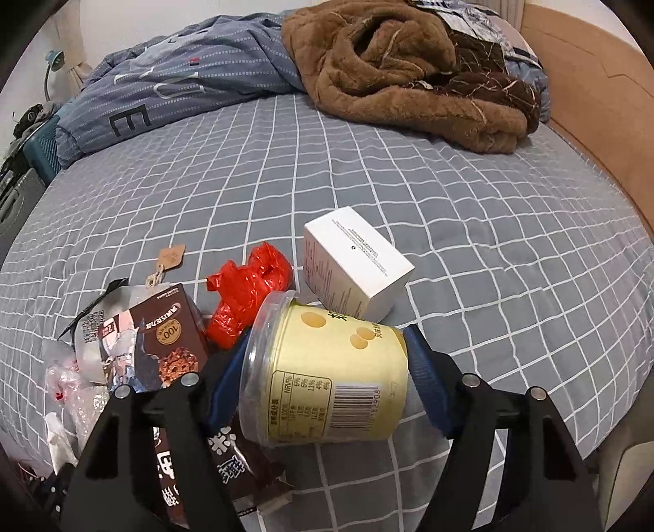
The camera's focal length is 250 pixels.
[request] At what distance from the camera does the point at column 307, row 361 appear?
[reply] 93 millimetres.
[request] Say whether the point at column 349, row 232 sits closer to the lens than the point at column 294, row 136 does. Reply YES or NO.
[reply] YES.
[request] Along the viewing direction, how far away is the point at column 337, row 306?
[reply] 182 millimetres.
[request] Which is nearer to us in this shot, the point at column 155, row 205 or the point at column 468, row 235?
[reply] The point at column 468, row 235.
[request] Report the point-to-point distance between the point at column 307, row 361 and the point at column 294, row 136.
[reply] 430 millimetres.
